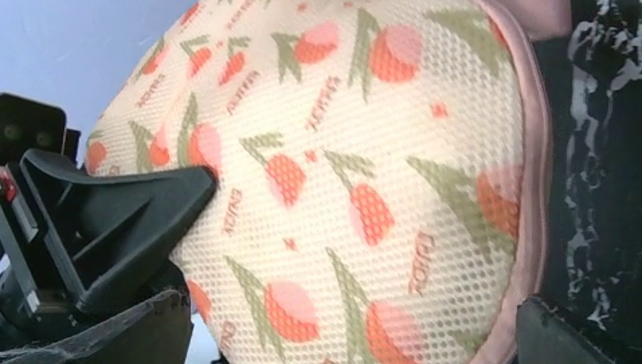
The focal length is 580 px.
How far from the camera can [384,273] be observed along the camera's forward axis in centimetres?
19.5

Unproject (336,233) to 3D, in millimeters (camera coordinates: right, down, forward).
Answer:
(6, 19, 212)

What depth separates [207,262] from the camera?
0.848ft

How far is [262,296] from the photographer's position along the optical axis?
0.233m

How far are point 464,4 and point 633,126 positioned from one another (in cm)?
10.6

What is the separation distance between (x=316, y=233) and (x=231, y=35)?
13.5cm

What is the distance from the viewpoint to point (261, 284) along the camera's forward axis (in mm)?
234

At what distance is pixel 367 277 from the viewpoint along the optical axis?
0.656ft

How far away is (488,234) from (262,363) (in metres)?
0.108

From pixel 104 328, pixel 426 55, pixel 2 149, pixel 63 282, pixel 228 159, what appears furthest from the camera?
pixel 2 149

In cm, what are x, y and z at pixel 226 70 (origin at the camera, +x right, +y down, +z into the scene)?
(-4.4, -5.2, 28.6)

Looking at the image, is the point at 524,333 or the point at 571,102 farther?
the point at 571,102

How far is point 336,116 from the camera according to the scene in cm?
22.1

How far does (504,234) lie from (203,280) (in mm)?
138

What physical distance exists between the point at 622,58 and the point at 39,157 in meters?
0.287

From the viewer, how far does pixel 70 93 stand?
30.35 inches

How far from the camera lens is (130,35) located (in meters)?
0.780

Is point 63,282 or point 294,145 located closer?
point 294,145

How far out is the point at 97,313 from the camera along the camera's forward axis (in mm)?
276

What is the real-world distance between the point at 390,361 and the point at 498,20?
11.8 centimetres

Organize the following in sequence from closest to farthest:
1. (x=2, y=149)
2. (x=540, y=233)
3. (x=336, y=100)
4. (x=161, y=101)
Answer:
(x=540, y=233)
(x=336, y=100)
(x=161, y=101)
(x=2, y=149)

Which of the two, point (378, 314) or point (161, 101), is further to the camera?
point (161, 101)

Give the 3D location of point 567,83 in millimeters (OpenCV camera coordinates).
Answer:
(126, -50, 291)
